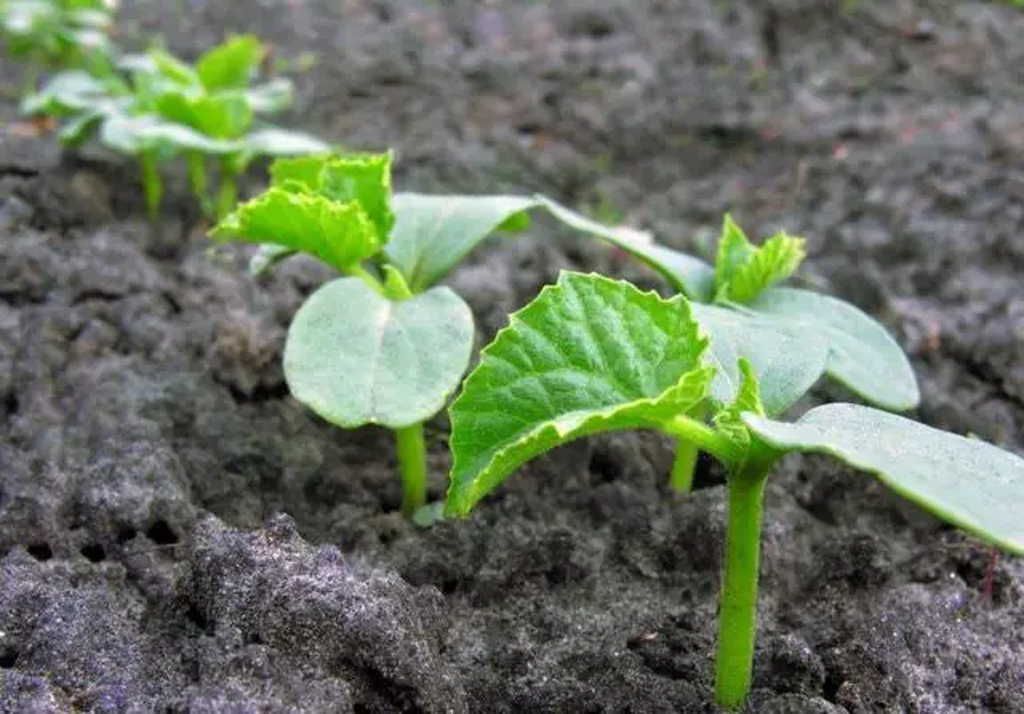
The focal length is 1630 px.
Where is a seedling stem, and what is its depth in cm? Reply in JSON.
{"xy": [741, 581], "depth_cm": 28.8}
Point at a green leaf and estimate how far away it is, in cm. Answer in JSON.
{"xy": [572, 378], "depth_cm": 27.9}
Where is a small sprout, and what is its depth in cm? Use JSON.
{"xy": [773, 314], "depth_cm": 34.8}
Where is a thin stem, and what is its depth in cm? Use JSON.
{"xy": [412, 468], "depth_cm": 35.4}
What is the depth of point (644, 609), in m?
0.332
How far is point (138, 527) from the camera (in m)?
0.339
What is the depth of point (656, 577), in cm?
34.2
